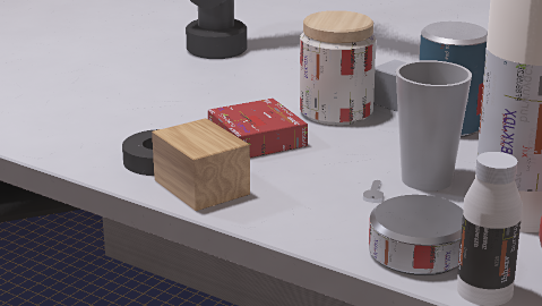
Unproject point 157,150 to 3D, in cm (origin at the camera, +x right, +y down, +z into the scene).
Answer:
(-10.6, -0.3, 94.7)

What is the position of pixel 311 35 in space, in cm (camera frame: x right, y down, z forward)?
(4.4, -12.5, 106.6)

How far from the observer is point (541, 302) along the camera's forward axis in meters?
0.769

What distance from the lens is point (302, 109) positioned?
3.643 ft

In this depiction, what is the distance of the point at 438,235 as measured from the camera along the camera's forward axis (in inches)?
31.33

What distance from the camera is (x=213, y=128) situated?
95.3cm

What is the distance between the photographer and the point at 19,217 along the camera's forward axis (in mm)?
2806

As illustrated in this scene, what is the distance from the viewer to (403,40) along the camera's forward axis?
137.3 cm

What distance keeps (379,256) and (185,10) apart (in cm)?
77.8

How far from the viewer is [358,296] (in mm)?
814

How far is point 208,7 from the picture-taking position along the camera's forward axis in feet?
4.182

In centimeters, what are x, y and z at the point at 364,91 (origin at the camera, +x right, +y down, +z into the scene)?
(10.2, -6.7, 108.5)

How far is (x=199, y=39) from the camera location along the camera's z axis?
1.290 metres
